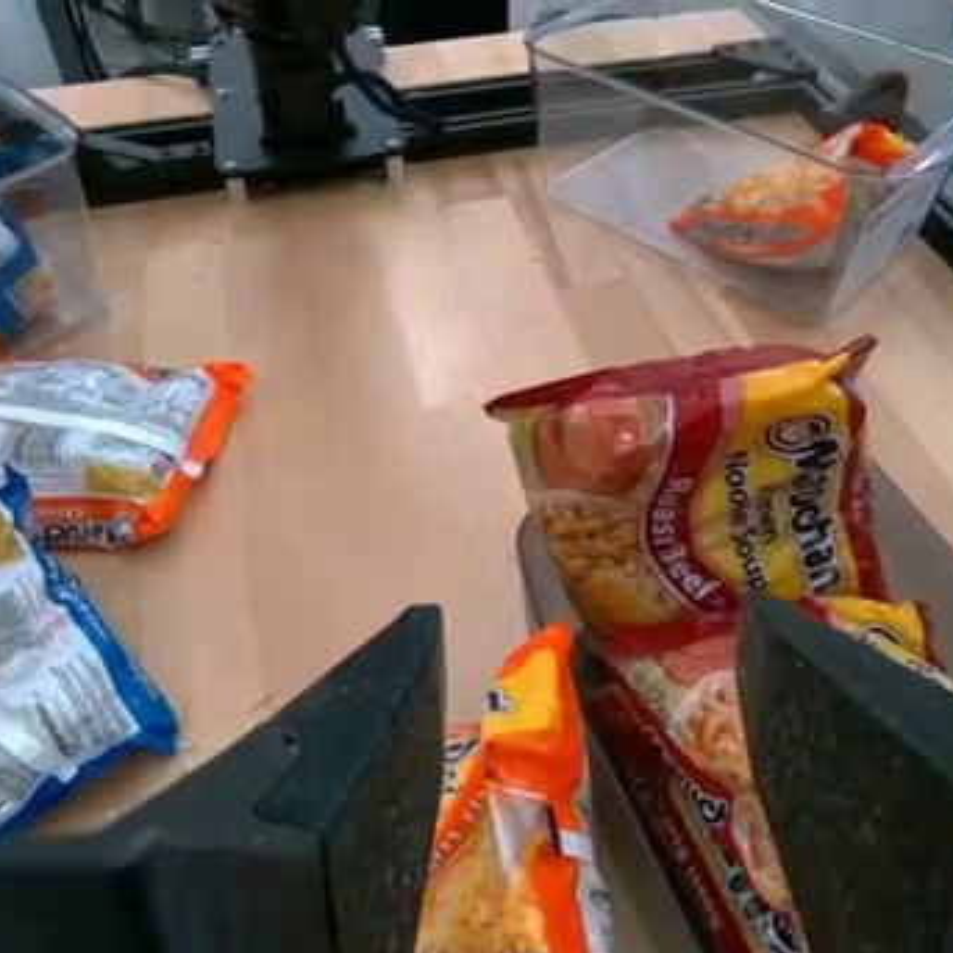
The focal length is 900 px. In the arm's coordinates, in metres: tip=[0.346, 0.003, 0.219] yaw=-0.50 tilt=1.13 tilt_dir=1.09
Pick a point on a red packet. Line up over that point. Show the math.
Red packet: pixel (698, 518)
Spot straight below the gripper: below the image
Offset right in the image ≈ 0.049 m
Offset up in the image ≈ 0.140 m
Image right, in the arm's axes = (cos(yaw), sin(yaw)) = (cos(-0.50), sin(-0.50)) = (0.878, -0.479)
Image up, in the arm's axes = (-sin(yaw), cos(yaw)) = (0.479, 0.878)
Move = offset right × image right + offset up × image up = 0.049 × (0.878, -0.479) + 0.140 × (0.479, 0.878) = (0.110, 0.099) m
New position = tip + move = (0.346, 0.003) + (0.110, 0.099) = (0.456, 0.102) m
Length of the move = √(0.110² + 0.099²) = 0.148 m
Lined up before moving (within 0.02 m)? 0.148 ≥ 0.02, so no
